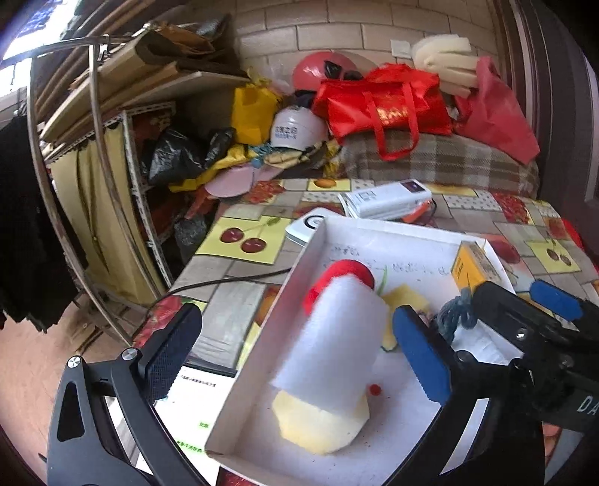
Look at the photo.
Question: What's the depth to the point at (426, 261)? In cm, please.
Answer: 27.6 cm

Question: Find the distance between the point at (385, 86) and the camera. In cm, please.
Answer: 50.6 cm

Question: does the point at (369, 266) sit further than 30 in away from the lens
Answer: No

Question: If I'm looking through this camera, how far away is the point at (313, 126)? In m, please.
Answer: 0.699 m

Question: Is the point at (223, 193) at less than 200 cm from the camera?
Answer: Yes

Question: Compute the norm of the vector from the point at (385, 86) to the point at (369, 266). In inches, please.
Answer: 21.7 in

